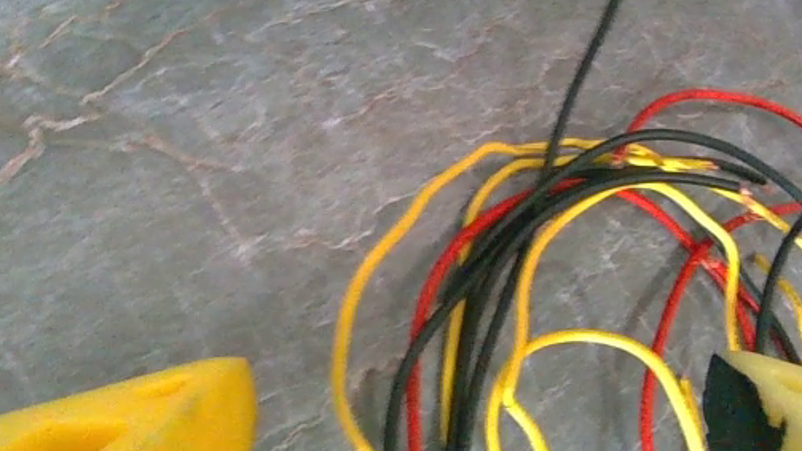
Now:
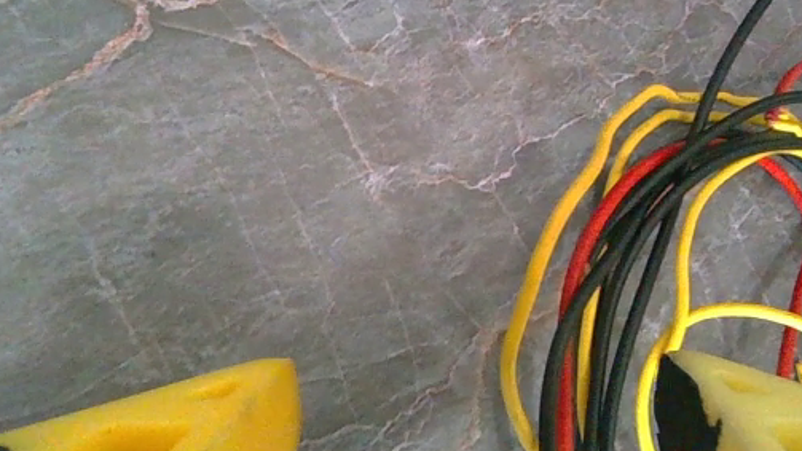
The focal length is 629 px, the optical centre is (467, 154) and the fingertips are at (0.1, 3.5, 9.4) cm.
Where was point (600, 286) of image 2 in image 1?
[455, 323]
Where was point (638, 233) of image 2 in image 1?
[489, 273]
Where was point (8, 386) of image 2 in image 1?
out of view
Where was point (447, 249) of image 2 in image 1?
[313, 302]
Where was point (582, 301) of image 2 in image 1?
[428, 340]
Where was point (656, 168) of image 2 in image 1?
[505, 213]
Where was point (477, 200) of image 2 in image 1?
[341, 257]
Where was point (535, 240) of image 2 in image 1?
[398, 287]
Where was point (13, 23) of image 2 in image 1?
out of view
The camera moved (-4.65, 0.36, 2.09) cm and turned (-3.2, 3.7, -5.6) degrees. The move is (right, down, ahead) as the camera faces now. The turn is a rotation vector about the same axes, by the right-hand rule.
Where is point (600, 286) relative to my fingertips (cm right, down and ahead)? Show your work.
Match in image 1: (455, 323)
Lens distortion: small
Without the rotation = (455, 323) rotated by (3.2, -3.7, 5.6) degrees = (400, 283)
Disparity in x = 400 - 600 = -200 px
Pixels from centre = 400 - 467 = -67 px
Depth = (focal length × move right - pixels from centre × move ahead) / disparity = (629 × (-4.65) - (-67) × 2.09) / (-200) = (-2924.85 - (-140.03)) / (-200) = -2784.82 / (-200) = 13.9 cm
Right of the camera = (x - centre x) × depth / focal length = (600 - 467) × 13.9 / 629 = 2.9 cm
Down from the camera = (y - centre y) × depth / focal length = (286 - 154) × 13.9 / 629 = 2.9 cm
Offset = (right, down, depth) - fingertips = (2.9, 2.9, 13.9) - (0.1, 3.5, 9.4) = (2.8, -0.6, 4.5) cm
Is that point where the fingertips would close? no
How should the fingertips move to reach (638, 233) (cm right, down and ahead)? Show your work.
Match in image 1: (489, 273)
Lens distortion: small
Without the rotation = (489, 273) rotated by (3.2, -3.7, 5.6) degrees = (438, 237)
Disparity in x = 438 - 638 = -200 px
Pixels from centre = 438 - 467 = -29 px
Depth = (focal length × move right - pixels from centre × move ahead) / disparity = (629 × (-4.65) - (-29) × 2.09) / (-200) = (-2924.85 - (-60.61)) / (-200) = -2864.24 / (-200) = 14.3 cm
Right of the camera = (x - centre x) × depth / focal length = (638 - 467) × 14.3 / 629 = 3.9 cm
Down from the camera = (y - centre y) × depth / focal length = (233 - 154) × 14.3 / 629 = 1.8 cm
Offset = (right, down, depth) - fingertips = (3.9, 1.8, 14.3) - (0.1, 3.5, 9.4) = (3.8, -1.7, 4.9) cm
Is that point where the fingertips would close? no
